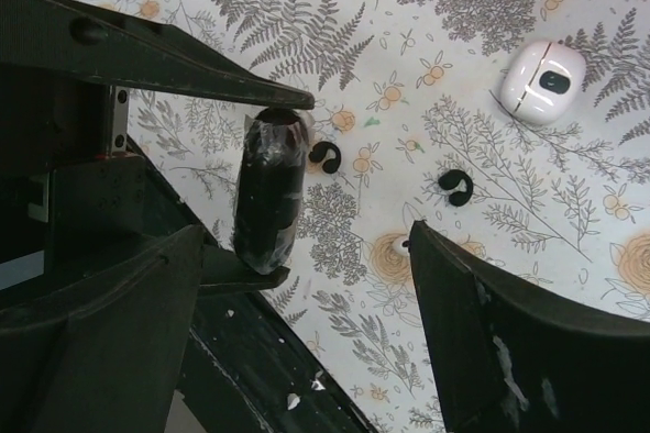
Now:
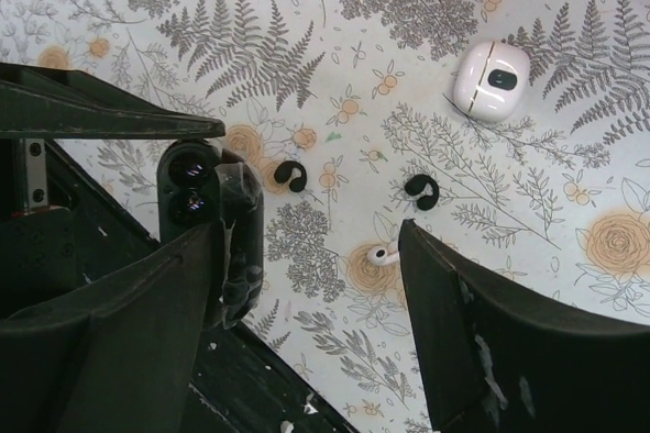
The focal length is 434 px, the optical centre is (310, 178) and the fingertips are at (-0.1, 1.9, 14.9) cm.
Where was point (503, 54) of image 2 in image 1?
[558, 56]
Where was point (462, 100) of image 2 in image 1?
[509, 99]
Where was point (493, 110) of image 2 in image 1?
[540, 112]
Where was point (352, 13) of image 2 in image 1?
out of view
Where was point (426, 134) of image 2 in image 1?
[467, 130]
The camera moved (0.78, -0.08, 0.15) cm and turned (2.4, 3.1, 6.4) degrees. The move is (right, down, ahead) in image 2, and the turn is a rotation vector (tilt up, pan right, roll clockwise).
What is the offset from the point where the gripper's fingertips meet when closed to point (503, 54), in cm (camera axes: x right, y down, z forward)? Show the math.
Same point in image 1: (558, 56)
Lens distortion: small
Corrected for the turn = (558, 56) rotated by (-2.4, -3.1, -6.4) degrees = (512, 54)
Disparity in x = 512 - 503 = 9 px, too small to triangulate
Depth: about 29.2 cm
Right of the camera = (x - centre x) * depth / focal length = (503 - 310) * 29.2 / 434 = 13.0 cm
Down from the camera = (y - centre y) * depth / focal length = (54 - 178) * 29.2 / 434 = -8.3 cm
Offset = (right, down, depth) - fingertips = (13.0, -8.3, 29.2) - (-0.1, 1.9, 14.9) = (13.1, -10.2, 14.3) cm
Is that point where the fingertips would close? no
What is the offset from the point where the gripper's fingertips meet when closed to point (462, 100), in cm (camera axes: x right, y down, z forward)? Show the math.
Same point in image 1: (509, 99)
Lens distortion: small
Corrected for the turn = (509, 99) rotated by (-2.4, -3.1, -6.4) degrees = (471, 99)
Disparity in x = 471 - 462 = 9 px, too small to triangulate
Depth: about 30.3 cm
Right of the camera = (x - centre x) * depth / focal length = (462 - 310) * 30.3 / 434 = 10.6 cm
Down from the camera = (y - centre y) * depth / focal length = (100 - 178) * 30.3 / 434 = -5.4 cm
Offset = (right, down, depth) - fingertips = (10.6, -5.4, 30.3) - (-0.1, 1.9, 14.9) = (10.7, -7.3, 15.4) cm
Is that point where the fingertips would close? no
